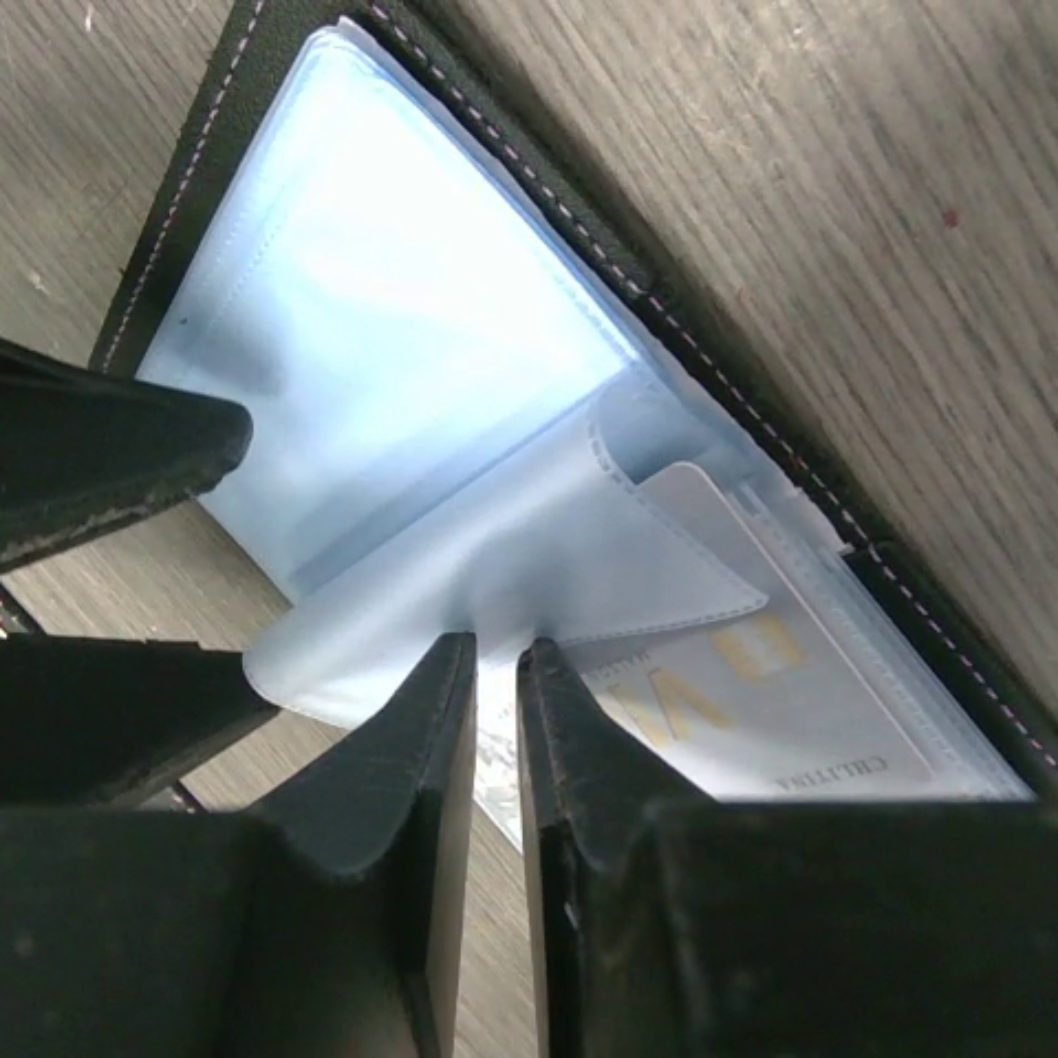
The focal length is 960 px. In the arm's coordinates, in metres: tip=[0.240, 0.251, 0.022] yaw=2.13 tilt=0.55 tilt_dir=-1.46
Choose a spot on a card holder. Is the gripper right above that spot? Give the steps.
Card holder: pixel (331, 560)
Going straight down, the gripper lands at: (492, 655)
Gap right in the image: about -0.035 m
Gap up in the image: about 0.002 m
Image right, in the arm's axes = (cos(yaw), sin(yaw)) = (cos(2.13), sin(2.13)) = (-0.531, 0.848)
Image up, in the arm's axes = (-sin(yaw), cos(yaw)) = (-0.848, -0.531)
Move = gap right * image right + gap up * image up = -0.035 * (-0.531, 0.848) + 0.002 * (-0.848, -0.531) = (0.017, -0.031) m
Target = tip + move = (0.240, 0.251) + (0.017, -0.031) = (0.257, 0.220) m
Length of the move = sqrt(0.017^2 + (-0.031)^2) = 0.035 m
Lined up (within 0.02 m)? 0.035 >= 0.02, so no
